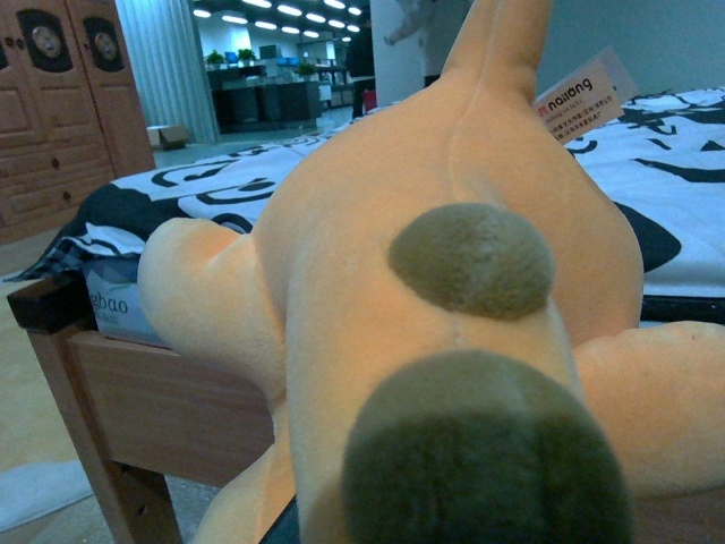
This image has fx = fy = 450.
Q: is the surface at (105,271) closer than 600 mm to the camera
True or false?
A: true
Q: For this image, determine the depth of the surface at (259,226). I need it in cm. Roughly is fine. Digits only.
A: 12
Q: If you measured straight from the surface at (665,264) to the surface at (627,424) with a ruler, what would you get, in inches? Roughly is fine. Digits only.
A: 9
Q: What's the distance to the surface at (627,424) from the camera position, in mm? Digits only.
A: 94
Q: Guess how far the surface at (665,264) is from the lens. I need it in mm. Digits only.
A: 270
